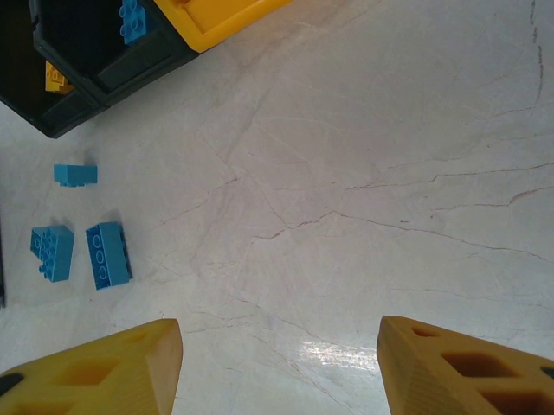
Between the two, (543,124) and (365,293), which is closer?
(543,124)

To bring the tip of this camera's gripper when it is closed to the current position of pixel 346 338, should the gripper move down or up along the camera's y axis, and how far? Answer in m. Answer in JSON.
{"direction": "down", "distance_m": 0.045}

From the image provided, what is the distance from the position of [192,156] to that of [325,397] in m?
0.205

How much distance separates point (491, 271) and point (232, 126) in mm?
188

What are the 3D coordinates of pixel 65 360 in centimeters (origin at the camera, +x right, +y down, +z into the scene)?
(-4.2, 3.1, 6.8)

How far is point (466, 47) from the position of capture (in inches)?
6.46

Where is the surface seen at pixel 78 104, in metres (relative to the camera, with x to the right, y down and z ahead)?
(-0.182, -0.098, 0.315)

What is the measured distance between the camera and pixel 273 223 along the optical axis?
0.776ft

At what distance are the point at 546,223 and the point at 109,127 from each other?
37.2 cm

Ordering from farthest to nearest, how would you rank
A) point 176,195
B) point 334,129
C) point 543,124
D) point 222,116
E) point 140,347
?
point 176,195 > point 222,116 > point 334,129 > point 543,124 > point 140,347

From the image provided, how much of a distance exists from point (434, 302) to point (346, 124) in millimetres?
111

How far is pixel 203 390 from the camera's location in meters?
0.288

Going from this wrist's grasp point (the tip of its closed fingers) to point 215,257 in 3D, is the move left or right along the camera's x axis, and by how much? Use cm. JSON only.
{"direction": "left", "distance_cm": 4.7}

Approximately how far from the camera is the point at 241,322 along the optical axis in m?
0.259

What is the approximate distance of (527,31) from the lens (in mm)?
150

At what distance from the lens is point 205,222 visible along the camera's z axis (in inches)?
10.91

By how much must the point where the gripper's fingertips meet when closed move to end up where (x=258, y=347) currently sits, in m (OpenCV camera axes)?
(-0.012, 0.068, 0.157)

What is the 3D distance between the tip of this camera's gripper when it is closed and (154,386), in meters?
0.033

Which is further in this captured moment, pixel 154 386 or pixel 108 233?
pixel 108 233

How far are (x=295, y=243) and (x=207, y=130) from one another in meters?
0.118

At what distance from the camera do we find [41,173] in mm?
465

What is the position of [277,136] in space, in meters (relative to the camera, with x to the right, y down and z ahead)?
(0.003, -0.049, 0.232)

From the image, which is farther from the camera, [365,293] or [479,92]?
[365,293]

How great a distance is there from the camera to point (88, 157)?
386mm

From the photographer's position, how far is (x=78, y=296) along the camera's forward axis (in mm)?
417

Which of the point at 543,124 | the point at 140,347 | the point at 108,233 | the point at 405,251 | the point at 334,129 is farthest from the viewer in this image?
the point at 108,233

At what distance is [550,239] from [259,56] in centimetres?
20.0
